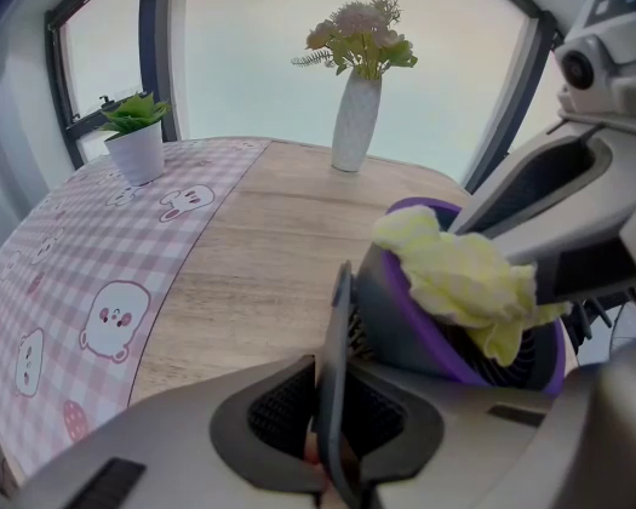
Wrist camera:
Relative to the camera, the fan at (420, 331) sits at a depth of 0.067 meters.
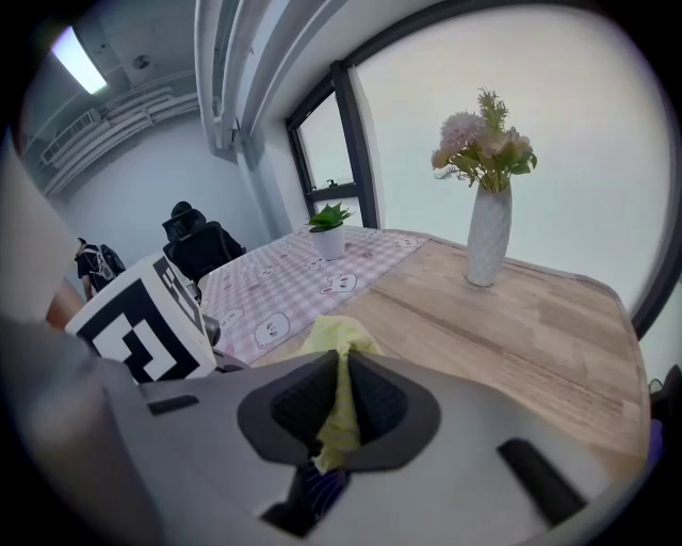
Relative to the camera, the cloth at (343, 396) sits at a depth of 0.096 meters.
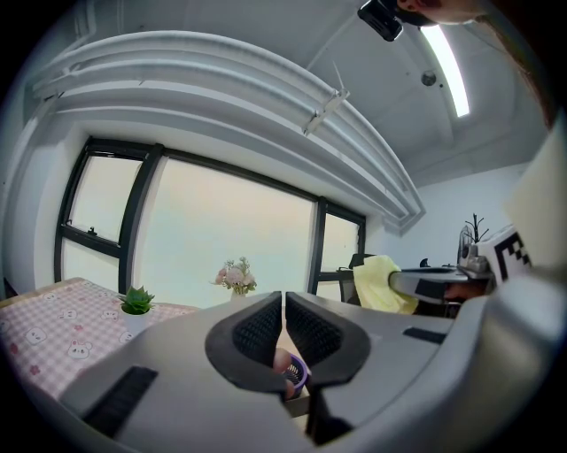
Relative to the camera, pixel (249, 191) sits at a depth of 1.217 meters.
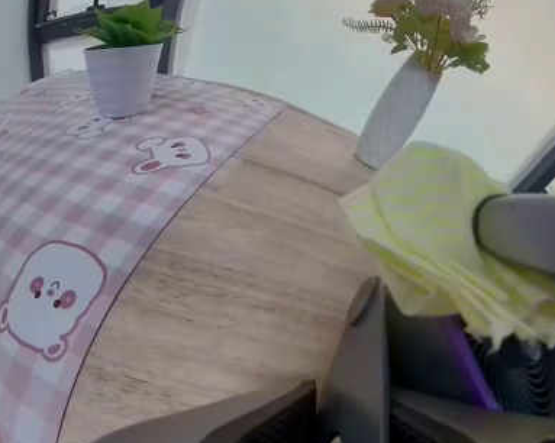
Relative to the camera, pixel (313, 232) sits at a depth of 0.202 meters.
